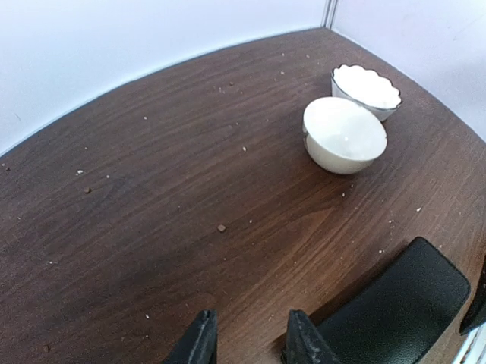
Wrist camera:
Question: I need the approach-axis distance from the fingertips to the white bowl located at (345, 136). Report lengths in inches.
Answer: 11.8 in

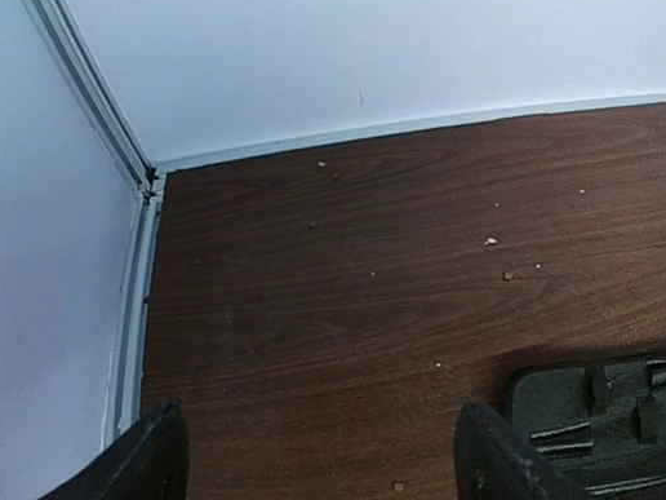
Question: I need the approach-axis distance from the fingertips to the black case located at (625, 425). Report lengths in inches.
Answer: 4.2 in

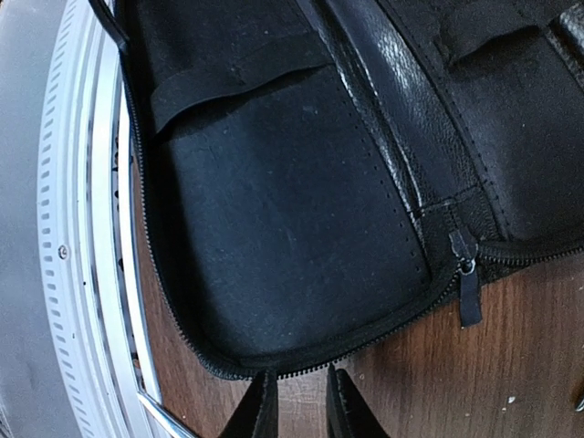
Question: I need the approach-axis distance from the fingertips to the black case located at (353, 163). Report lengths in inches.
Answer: 1.7 in

